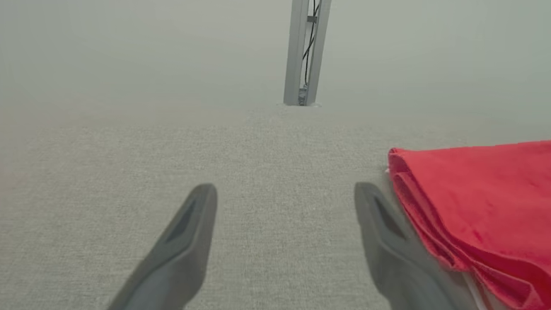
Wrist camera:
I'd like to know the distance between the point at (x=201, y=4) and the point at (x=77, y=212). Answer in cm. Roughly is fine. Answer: 52cm
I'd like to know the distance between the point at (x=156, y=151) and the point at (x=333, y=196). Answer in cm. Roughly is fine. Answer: 16cm
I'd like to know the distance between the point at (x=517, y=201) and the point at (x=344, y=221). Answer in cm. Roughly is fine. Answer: 12cm
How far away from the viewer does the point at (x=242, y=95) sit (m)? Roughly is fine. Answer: 0.75m
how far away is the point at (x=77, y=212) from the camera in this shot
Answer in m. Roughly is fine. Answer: 0.24m
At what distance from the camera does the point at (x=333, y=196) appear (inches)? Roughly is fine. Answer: 11in
